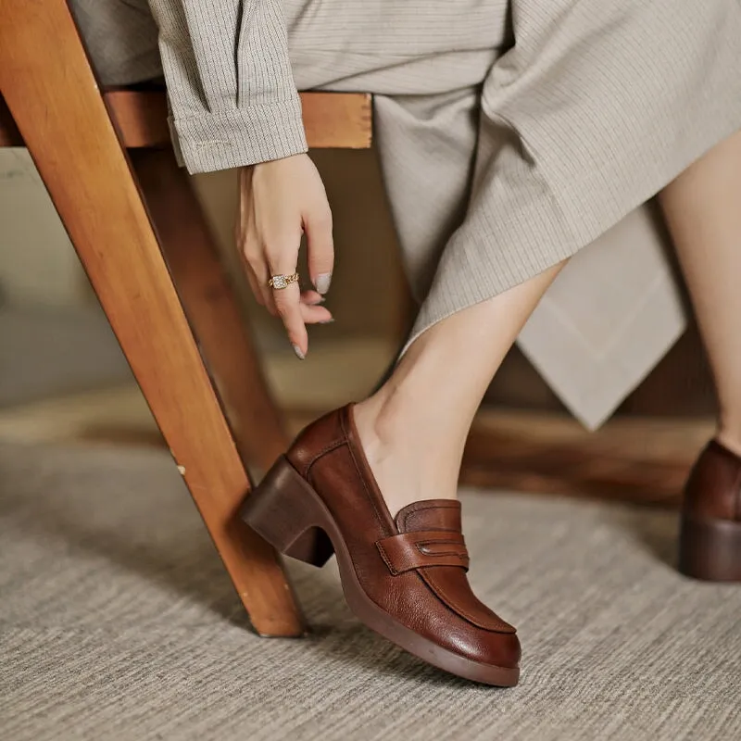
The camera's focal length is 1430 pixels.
**need width of the second brown shoe at <383, 554>**
8.6 cm

**What's the overall length of the block heel at <288, 515>?**
7.2 cm

**how long is the thing, the second brown shoe at <383, 554>**
21.3 cm

